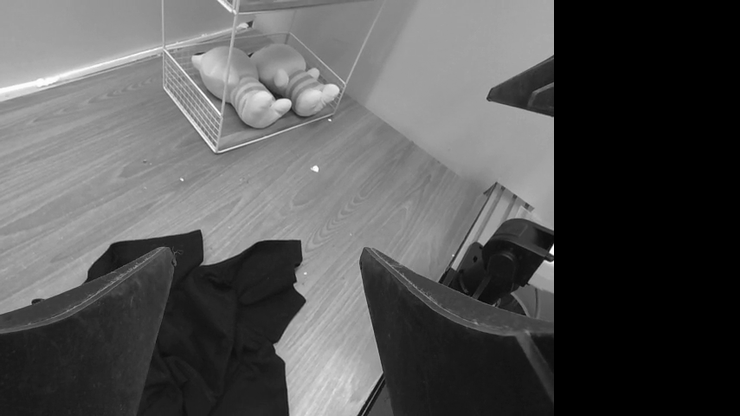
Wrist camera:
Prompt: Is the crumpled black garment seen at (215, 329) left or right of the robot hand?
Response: left

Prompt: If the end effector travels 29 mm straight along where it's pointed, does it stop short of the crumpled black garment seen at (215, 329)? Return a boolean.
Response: True

